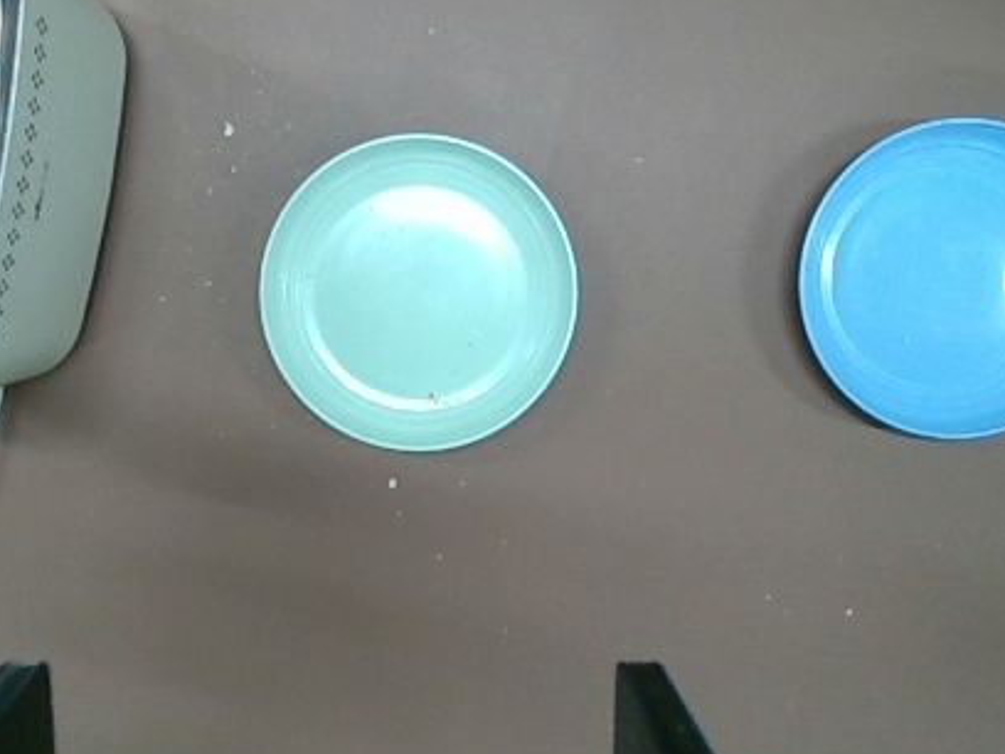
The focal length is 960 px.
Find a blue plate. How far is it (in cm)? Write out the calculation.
Pixel: (961, 267)
Opposite edges: (961, 119), (961, 437)
Size in the image = 437 − 119 = 318 px
Actual size ≈ 20.0 cm
Depth = focal length × actual size ÷ size in the image = 960 × 20.0 ÷ 318 = 60.4 cm
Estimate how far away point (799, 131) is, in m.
0.609
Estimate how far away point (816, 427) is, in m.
0.621
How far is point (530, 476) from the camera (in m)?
0.630
